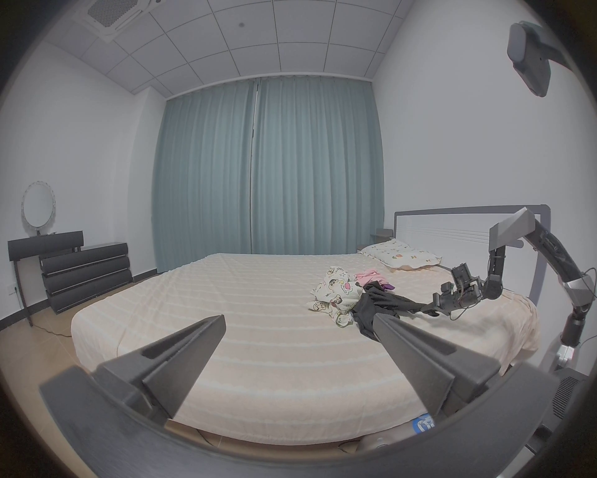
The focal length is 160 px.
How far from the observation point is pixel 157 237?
2003mm

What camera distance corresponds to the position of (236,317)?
53.4 cm

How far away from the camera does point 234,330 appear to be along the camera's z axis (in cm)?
45.8

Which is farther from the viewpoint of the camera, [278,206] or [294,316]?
[278,206]

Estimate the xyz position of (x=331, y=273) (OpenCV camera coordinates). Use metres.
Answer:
(0.153, 0.157, 0.714)

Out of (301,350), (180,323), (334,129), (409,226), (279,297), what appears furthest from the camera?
(334,129)

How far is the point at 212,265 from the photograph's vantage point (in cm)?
120.5

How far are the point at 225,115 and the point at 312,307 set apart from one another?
8.337 feet

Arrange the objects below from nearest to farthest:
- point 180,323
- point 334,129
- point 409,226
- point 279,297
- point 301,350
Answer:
point 301,350 → point 180,323 → point 279,297 → point 409,226 → point 334,129

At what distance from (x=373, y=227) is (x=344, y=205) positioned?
19.06 inches

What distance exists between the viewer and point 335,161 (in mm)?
1875

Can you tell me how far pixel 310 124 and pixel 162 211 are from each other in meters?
2.431

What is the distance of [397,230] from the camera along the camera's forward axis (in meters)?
1.571

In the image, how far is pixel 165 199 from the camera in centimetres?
193.2

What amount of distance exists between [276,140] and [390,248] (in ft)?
5.906

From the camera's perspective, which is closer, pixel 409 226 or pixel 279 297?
pixel 279 297

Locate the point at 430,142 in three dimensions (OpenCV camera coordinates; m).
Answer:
(1.129, -0.817, 0.993)

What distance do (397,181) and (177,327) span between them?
2.136 m

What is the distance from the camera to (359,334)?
43.9 centimetres

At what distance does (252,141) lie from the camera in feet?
6.041

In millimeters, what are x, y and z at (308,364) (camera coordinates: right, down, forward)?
(28, 310, 335)

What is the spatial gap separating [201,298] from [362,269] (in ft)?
3.375

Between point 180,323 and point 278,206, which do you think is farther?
point 278,206
